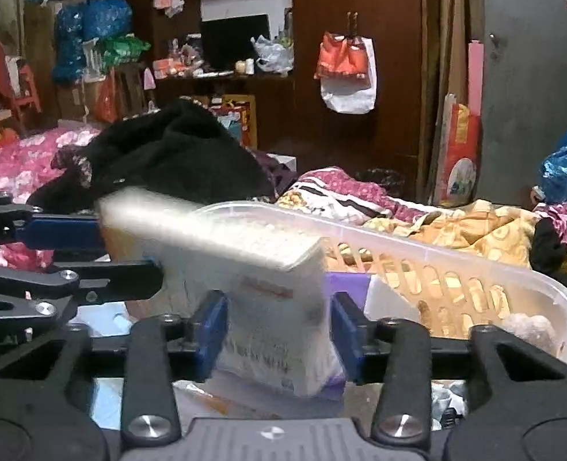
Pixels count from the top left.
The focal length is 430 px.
Question: Distance, the cluttered bed at (14, 165) to the spot at (376, 11)?
Answer: 1.94 m.

Question: What is the distance between the camera and the grey door at (532, 44)?
Answer: 1.93 m.

Question: I need to know: is the cluttered bed at (14, 165) nearer the camera than the translucent plastic basket at (503, 280) is? (Y/N)
Answer: N.

Question: Tell me how far into the scene the spot at (46, 225) sits, measured from the camera.
Answer: 0.19 m.

Question: does the spot at (124, 90) sit further than 2 m away from the lens
(Y/N)
Answer: Y.

Question: I'm wondering how far the grey door at (532, 44) is from the spot at (124, 90).
Answer: 2.65 m.

Question: Tell me whether the spot at (121, 50) is closer to the camera than the spot at (493, 82). (Y/N)
Answer: N.

Question: Can you estimate how far the translucent plastic basket at (503, 280) is from the spot at (538, 260)?
Answer: 0.80 m.

